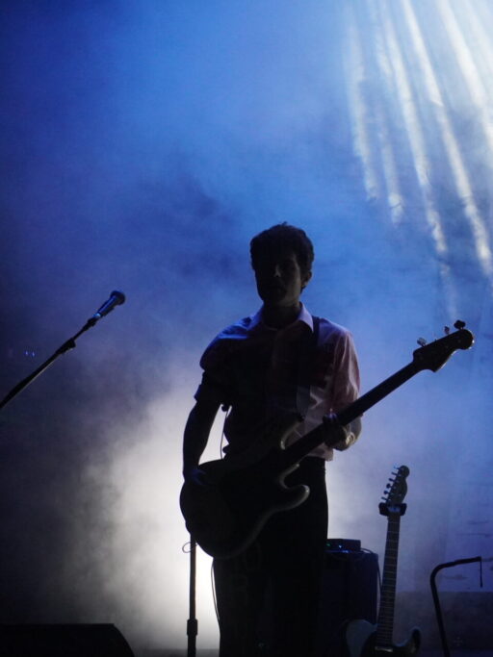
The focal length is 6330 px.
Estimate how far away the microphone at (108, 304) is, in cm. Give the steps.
Edge pixels: (121, 291), (97, 319)
Real size across the view: about 12.0 cm
Apparent size = sqrt((121 - 97)^2 + (319 - 291)^2) = 37 px
Depth = focal length * real size / apparent size = 6330 * 12.0 / 37 = 2053.0 cm
